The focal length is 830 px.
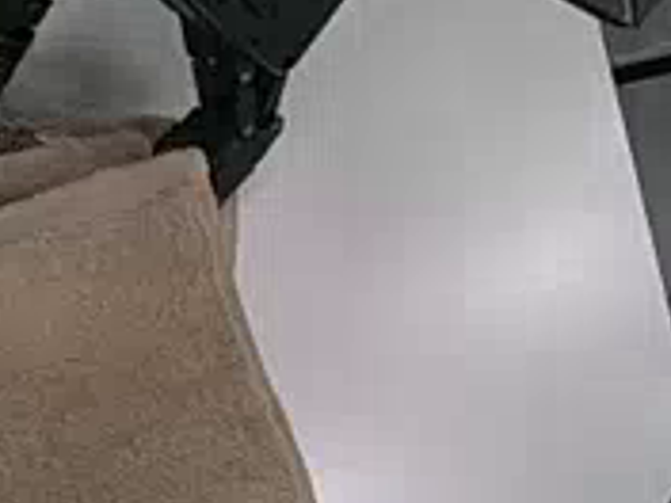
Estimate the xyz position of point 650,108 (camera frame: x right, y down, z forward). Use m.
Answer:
(1.045, -0.479, 3.104)

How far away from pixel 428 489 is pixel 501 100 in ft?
0.843

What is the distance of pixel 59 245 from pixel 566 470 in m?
0.444

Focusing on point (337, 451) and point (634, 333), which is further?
point (634, 333)

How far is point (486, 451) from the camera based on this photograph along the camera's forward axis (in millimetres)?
524

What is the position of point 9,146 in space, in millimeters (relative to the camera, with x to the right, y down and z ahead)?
(-118, -38, 287)

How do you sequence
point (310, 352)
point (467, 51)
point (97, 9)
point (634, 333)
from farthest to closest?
1. point (634, 333)
2. point (467, 51)
3. point (310, 352)
4. point (97, 9)

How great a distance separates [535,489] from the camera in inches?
22.40

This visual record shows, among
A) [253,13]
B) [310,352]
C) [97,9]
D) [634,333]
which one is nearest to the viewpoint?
[253,13]

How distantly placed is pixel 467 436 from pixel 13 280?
1.069ft

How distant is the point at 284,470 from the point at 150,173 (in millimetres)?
125

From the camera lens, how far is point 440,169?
0.512 meters

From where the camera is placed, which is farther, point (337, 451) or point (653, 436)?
point (653, 436)

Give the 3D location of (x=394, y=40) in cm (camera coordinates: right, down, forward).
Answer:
(3.0, -11.8, 48.6)

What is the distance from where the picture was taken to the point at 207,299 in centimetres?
30.1

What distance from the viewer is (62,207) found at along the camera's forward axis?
270 mm

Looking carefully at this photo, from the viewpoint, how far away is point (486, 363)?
0.532 m

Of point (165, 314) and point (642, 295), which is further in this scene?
point (642, 295)

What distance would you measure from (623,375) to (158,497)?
48.9cm

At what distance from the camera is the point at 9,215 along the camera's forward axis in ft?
0.853

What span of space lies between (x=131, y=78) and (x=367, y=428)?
21.7 cm

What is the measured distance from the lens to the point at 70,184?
0.275 m

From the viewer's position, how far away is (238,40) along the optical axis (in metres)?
0.268
